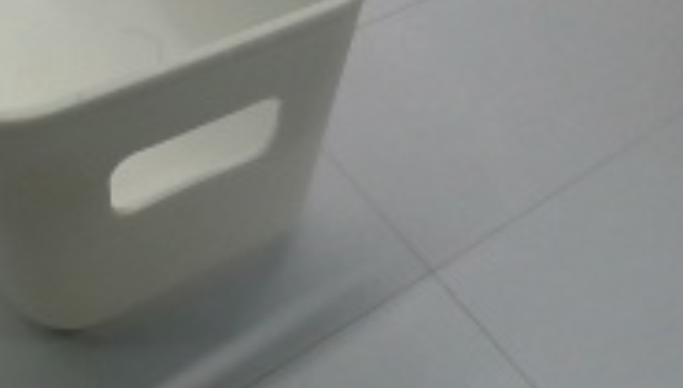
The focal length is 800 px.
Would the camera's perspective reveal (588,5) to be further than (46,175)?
Yes

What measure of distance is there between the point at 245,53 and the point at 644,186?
0.546ft

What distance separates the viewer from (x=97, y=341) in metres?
0.21

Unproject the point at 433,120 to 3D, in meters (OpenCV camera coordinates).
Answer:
(0.030, -0.024, 0.272)

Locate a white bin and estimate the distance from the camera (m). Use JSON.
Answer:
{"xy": [79, 38], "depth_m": 0.271}

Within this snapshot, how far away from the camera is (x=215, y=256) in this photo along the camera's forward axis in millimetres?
217

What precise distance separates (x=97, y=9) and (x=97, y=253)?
0.429ft

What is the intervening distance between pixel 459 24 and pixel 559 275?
108mm

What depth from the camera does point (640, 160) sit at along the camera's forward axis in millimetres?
274

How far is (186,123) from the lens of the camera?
15.8 cm

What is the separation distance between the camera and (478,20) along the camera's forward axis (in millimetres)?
305

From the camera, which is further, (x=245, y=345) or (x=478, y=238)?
(x=478, y=238)

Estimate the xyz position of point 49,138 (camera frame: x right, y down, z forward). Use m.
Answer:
(-0.051, -0.010, 0.139)

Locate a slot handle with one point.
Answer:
(193,157)

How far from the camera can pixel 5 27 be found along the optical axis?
0.884 ft

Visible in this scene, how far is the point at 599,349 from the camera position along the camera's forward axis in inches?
9.01

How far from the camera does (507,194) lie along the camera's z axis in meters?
0.26

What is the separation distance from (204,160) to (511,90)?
111 mm

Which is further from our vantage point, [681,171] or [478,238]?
[681,171]
